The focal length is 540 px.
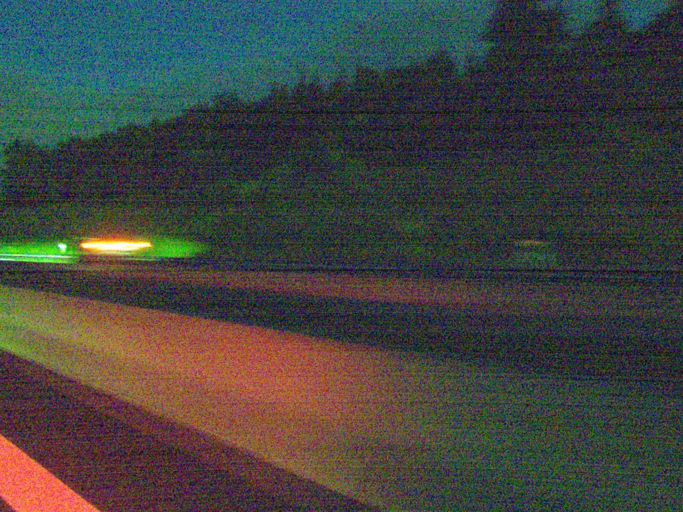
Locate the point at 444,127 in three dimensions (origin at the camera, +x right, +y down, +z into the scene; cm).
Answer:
(1211, -1469, 6255)

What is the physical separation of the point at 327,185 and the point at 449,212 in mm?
16042

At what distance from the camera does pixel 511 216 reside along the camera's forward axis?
93.5ft

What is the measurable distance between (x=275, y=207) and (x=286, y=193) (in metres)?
2.59

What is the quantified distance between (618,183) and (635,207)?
288cm

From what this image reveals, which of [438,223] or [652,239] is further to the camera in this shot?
[438,223]

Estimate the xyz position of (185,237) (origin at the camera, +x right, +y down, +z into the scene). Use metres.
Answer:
(-13.63, -1.62, 48.18)

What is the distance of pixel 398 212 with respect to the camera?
34.8 meters

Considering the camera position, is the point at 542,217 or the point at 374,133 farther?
the point at 374,133

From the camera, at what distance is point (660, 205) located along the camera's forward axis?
23721mm

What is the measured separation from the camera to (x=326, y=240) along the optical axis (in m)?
35.2

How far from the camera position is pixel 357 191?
132ft

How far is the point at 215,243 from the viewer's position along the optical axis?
143ft

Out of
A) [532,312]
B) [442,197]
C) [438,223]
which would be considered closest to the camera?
[532,312]

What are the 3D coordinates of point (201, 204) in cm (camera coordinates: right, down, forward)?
(-1369, -500, 5394)

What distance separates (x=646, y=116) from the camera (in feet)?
146

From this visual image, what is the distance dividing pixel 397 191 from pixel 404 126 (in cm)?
2752

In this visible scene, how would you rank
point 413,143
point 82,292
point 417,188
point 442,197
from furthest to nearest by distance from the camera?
point 413,143, point 417,188, point 442,197, point 82,292

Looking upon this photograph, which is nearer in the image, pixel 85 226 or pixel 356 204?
pixel 356 204

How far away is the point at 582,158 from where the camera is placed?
30.9m

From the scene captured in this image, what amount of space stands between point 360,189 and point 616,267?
76.7ft

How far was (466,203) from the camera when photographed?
31811 millimetres

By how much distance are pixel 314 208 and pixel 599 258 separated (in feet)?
77.6
